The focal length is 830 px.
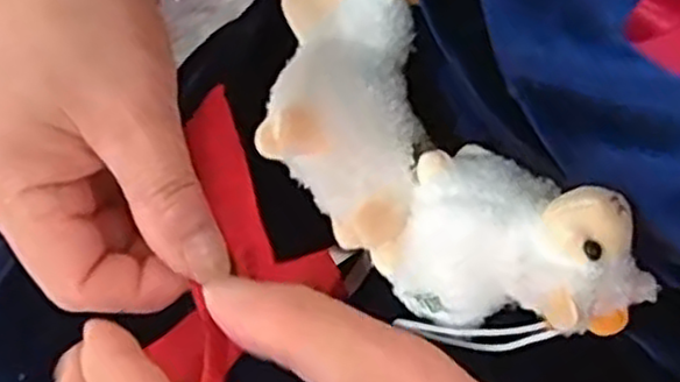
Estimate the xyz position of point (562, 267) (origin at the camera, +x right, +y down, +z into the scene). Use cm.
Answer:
(8.5, 2.9, 31.4)

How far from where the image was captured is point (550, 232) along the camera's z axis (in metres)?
0.32

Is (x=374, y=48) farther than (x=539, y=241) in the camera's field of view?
Yes

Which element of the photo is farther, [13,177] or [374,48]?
[374,48]

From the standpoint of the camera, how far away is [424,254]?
34.7 cm

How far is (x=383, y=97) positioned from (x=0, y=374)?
0.20 m

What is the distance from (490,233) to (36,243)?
0.554 ft

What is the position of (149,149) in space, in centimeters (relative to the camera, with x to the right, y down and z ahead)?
(-5.8, -1.3, 25.5)

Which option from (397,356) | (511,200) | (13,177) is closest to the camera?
(397,356)

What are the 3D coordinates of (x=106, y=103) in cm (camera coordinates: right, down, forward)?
(-7.0, -2.7, 25.2)

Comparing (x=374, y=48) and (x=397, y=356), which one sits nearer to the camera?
(x=397, y=356)

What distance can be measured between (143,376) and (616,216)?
189 millimetres

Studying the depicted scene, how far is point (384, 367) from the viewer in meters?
0.21

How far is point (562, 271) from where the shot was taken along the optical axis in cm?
31.4

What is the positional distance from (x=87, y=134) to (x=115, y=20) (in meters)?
0.04

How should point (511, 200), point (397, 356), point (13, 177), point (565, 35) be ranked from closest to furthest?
point (397, 356), point (13, 177), point (565, 35), point (511, 200)

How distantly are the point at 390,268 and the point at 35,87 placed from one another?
17.6cm

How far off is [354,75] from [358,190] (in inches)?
1.93

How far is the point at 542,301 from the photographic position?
317 millimetres

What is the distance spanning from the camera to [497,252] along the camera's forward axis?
327mm

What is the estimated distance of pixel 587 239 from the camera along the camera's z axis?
0.31m

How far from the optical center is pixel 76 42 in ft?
0.83

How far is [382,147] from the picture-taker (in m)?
0.35
